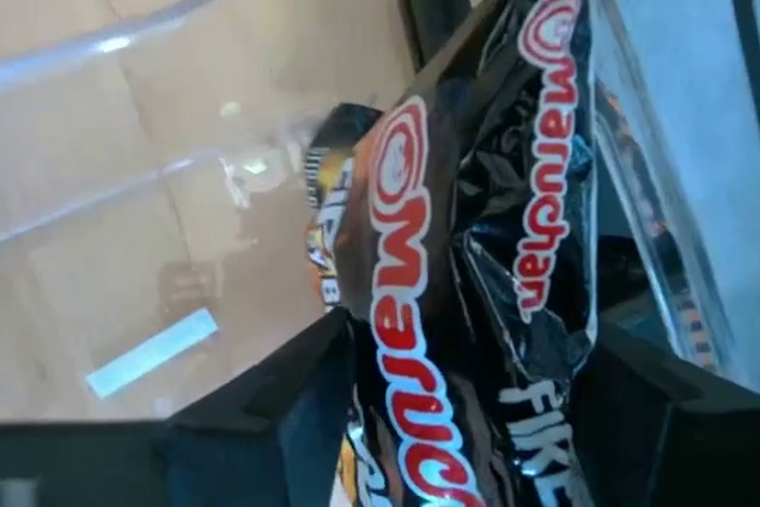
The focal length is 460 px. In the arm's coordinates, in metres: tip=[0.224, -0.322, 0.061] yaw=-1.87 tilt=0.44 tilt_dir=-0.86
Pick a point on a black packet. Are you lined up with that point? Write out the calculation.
Black packet: at (467, 268)
Spot straight below the gripper: (439, 331)
Error right in the picture ≈ -0.009 m, ignoring height (the point only appears right of the landing spot because of the viewpoint)
Error up in the picture ≈ 0.016 m
Picture right, in the arm's axes = (cos(yaw), sin(yaw)) = (cos(-1.87), sin(-1.87)) = (-0.295, -0.956)
Picture up, in the arm's axes = (-sin(yaw), cos(yaw)) = (0.956, -0.295)
Move = error right × picture right + error up × picture up = -0.009 × (-0.295, -0.956) + 0.016 × (0.956, -0.295) = (0.018, 0.004) m
Target = tip + move = (0.224, -0.322) + (0.018, 0.004) = (0.242, -0.318) m
Length of the move = √(0.018² + 0.004²) = 0.018 m
Lined up (within 0.02 m)? 0.018 < 0.02, so yes
